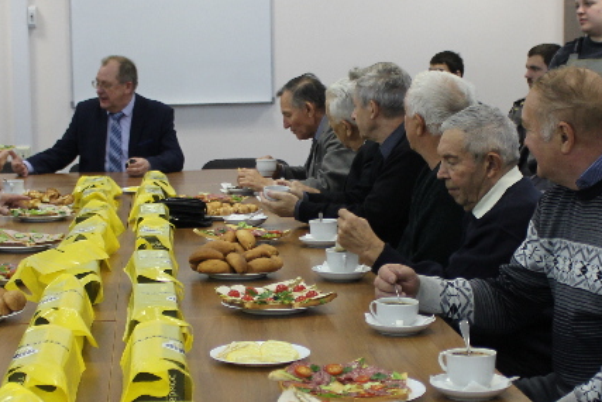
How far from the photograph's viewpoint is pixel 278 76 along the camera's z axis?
9336 mm

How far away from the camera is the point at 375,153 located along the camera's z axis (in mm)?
4952

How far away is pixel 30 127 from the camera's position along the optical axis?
9170mm

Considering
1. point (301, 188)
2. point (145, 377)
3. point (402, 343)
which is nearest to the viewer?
point (145, 377)

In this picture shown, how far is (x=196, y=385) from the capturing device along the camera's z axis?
2.31 metres

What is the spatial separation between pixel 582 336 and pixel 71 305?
1.16 meters

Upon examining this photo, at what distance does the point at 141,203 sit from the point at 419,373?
2.37 meters

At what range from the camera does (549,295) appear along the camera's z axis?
310 centimetres

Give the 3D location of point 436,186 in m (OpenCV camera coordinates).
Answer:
(0.43, -0.04, 3.98)

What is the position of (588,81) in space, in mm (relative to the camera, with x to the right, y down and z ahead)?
(658, -274, 2855)

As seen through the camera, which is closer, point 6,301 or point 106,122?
point 6,301

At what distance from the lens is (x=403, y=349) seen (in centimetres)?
261

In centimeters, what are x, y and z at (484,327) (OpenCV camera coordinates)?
(47, 32, 314)

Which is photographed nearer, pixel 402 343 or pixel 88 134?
pixel 402 343

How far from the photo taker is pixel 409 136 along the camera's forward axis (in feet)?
13.1

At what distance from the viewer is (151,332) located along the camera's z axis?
7.01 ft

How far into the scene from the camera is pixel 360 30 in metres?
9.37

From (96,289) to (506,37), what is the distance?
698cm

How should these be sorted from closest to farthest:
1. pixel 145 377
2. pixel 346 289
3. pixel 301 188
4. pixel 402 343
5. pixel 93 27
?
pixel 145 377, pixel 402 343, pixel 346 289, pixel 301 188, pixel 93 27

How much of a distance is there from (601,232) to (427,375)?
25.7 inches

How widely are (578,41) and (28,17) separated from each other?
4.26 meters

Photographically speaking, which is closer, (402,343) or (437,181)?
(402,343)

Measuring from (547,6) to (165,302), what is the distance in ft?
24.9
